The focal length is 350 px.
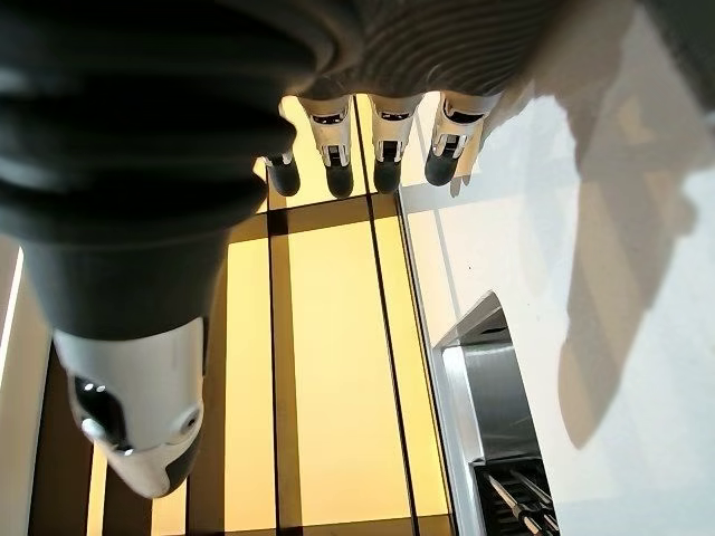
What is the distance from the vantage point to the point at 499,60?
0.288 feet

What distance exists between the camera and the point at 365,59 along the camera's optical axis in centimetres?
7.8

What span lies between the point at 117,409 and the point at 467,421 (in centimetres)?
52.7

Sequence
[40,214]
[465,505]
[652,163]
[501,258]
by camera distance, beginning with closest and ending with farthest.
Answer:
[40,214]
[652,163]
[501,258]
[465,505]

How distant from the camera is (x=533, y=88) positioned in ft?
0.360

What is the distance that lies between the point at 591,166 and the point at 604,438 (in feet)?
0.245

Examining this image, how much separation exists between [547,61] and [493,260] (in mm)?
88

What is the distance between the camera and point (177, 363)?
6.9 cm

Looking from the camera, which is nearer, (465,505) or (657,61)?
(657,61)

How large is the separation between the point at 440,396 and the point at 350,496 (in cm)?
27.0

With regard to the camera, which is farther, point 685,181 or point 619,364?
point 619,364

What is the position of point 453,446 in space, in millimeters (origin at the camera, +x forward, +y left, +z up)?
(523, -166, -238)

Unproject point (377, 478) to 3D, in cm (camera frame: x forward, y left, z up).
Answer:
(65.2, -6.7, -35.7)

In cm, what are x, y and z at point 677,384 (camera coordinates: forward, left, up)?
(7.1, -6.8, -2.0)

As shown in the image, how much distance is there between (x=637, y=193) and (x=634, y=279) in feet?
0.063

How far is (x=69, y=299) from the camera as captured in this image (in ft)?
0.189

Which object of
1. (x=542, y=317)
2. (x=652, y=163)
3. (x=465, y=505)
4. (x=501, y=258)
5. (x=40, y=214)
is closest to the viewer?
(x=40, y=214)

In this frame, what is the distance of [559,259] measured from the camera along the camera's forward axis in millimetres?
110

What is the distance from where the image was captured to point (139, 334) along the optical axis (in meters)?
0.063

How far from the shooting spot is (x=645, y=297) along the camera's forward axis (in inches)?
3.03

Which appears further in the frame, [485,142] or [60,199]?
[485,142]

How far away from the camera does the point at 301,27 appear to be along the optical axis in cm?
5.4

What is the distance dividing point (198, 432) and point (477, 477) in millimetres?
473
